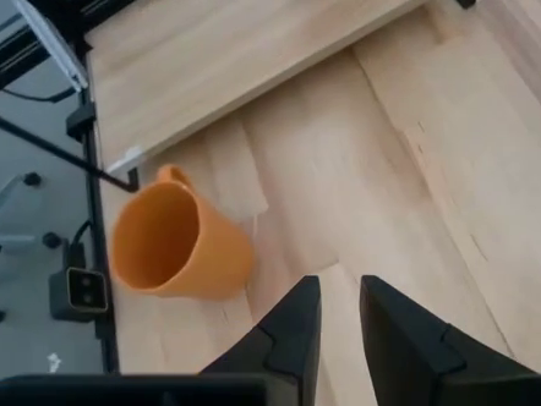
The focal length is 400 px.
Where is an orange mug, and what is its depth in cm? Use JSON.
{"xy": [201, 269], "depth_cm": 29.2}
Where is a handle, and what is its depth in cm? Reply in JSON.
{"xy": [170, 175], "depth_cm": 33.3}
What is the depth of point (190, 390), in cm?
3.5
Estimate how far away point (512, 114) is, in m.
0.332
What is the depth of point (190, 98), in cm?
40.7
